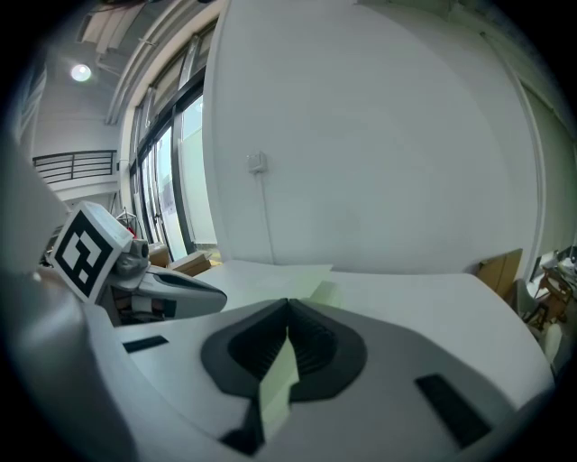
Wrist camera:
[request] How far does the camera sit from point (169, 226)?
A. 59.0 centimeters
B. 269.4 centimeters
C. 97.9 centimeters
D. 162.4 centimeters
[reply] D
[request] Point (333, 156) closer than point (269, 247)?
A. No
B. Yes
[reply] B
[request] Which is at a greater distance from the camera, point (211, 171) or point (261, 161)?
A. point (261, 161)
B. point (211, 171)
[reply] B
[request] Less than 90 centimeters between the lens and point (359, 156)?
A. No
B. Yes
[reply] B
